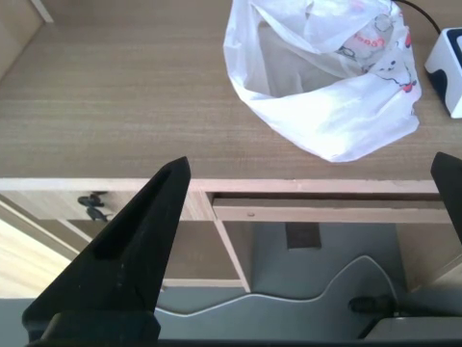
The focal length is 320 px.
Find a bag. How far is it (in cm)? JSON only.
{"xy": [320, 58], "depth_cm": 48.4}
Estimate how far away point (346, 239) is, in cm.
108.3
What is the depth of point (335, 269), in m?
1.029
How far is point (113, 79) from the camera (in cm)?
47.5
